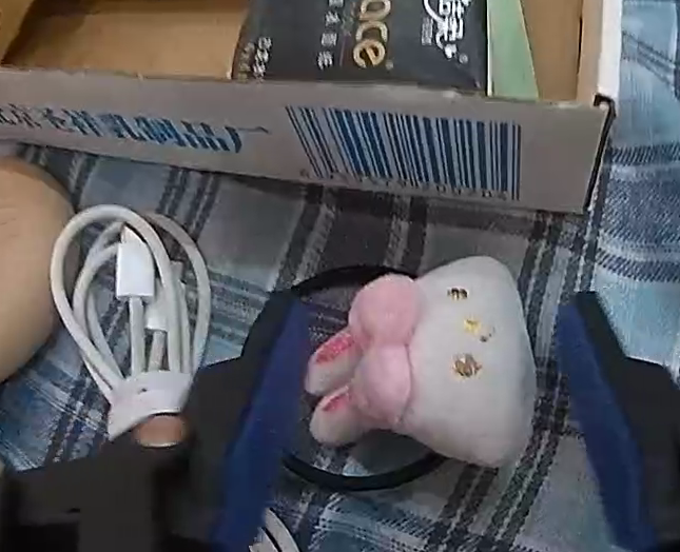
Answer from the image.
The distance from the camera to the cardboard box at (245, 131) comes out to 14 centimeters.
Subtracting the depth of the plush toy at (434, 368) from that of the surface at (92, 420) gives 4 centimeters.
Seen from the camera, the surface at (169, 483) lies at a depth of 8 centimeters.
In this image, the depth of the surface at (608, 111) is roughly 11 centimeters.
Out of the surface at (370, 371) and the surface at (6, 296), the one further from the camera is the surface at (6, 296).
In camera coordinates, the surface at (77, 363) has a depth of 16 centimeters.
The surface at (44, 270) appears at a camera distance of 16 centimeters.
